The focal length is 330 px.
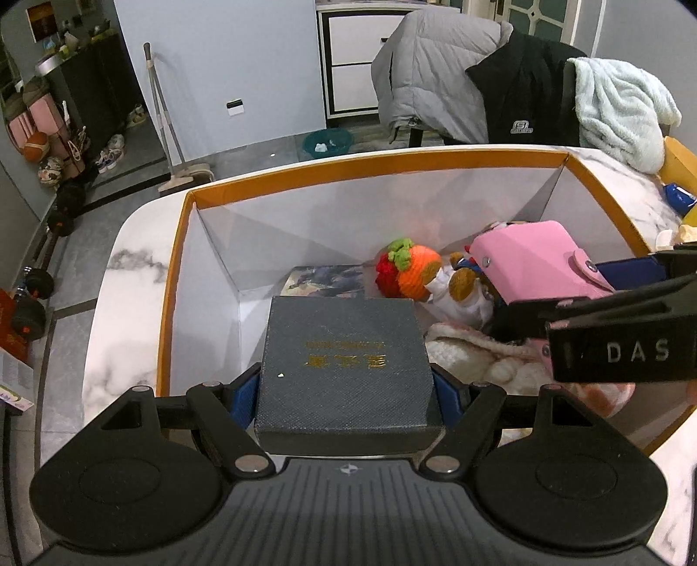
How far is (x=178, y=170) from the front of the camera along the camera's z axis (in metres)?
1.485

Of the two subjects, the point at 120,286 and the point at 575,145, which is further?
the point at 575,145

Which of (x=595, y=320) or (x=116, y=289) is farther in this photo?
(x=116, y=289)

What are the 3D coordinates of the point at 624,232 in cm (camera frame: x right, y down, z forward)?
(19.9, -4.3, 17.0)

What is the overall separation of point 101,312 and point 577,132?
835 mm

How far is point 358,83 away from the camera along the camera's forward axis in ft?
4.983

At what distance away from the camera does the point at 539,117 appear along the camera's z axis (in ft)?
1.849

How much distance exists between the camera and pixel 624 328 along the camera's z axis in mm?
67

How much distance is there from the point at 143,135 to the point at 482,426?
9.758 feet

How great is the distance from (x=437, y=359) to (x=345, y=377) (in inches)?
3.48

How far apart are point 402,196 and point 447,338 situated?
0.102 metres

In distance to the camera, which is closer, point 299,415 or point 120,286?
point 299,415

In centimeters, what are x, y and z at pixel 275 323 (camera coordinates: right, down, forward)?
(-3.2, 1.4, 13.9)

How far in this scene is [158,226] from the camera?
33.8cm

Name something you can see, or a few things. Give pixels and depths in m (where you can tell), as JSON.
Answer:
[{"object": "orange-rimmed white storage box", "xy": [375, 161], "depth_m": 0.194}, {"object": "towel", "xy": [619, 109]}]

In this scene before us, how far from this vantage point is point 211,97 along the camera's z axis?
52.13 inches

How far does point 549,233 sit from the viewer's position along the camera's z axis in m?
0.176

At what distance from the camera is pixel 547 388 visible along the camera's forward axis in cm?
8.7
